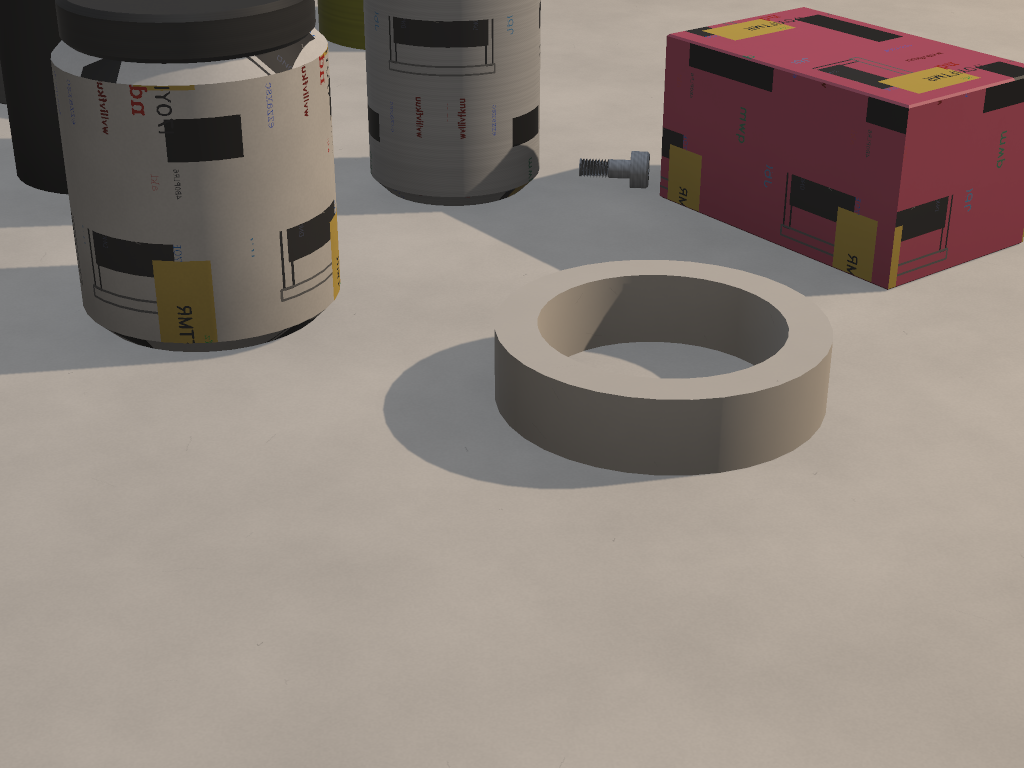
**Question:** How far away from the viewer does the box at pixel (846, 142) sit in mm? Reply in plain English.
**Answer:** Around 560 millimetres.

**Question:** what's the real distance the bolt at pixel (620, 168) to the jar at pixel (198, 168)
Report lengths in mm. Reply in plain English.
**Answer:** About 223 millimetres, straight-line.

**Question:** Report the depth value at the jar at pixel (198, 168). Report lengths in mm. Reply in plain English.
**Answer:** 484 millimetres from the camera.

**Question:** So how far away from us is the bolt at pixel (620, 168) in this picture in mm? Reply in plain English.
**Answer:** It's roughly 655 millimetres from the lens.

